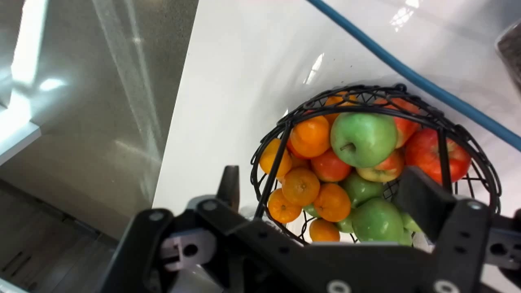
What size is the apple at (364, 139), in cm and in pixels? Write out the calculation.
Actual size ≈ 7.1 cm
Endpoints: (330, 138), (396, 141)
Size in the image = √((396 - 330)² + (141 - 138)²) = 66 px
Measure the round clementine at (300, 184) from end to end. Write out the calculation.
Actual size ≈ 5.3 cm
Endpoints: (295, 204), (306, 168)
Size in the image = √((306 - 295)² + (204 - 168)²) = 38 px
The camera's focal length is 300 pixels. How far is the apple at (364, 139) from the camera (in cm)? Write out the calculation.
Distance = focal length × actual size / size in the image = 300 × 7.1 / 66 = 32.3 cm
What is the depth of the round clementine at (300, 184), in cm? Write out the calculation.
Distance = focal length × actual size / size in the image = 300 × 5.3 / 38 = 41.8 cm
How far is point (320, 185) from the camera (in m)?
0.449
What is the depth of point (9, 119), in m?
2.555
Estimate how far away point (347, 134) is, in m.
0.320
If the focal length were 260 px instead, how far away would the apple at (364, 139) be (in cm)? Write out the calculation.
Distance = focal length × actual size / size in the image = 260 × 7.1 / 66 = 28.0 cm
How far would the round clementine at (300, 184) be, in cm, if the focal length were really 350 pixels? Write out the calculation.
Distance = focal length × actual size / size in the image = 350 × 5.3 / 38 = 48.8 cm
